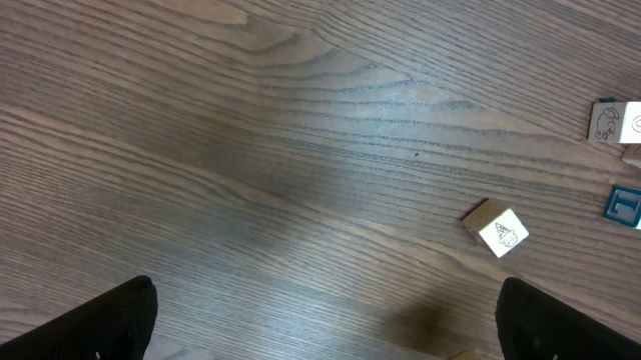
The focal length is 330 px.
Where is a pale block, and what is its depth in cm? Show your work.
Position in the image: (615, 121)
Opposite edges: (614, 102), (614, 142)
Size in pixels = 142 - 102 = 40 px
Physical size ~ 3.0 cm
Distance from the camera = focal length * physical size / size in pixels = 330 * 3.0 / 40 = 24.8 cm
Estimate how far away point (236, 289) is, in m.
0.279
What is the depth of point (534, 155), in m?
0.270
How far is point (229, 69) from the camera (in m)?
0.245
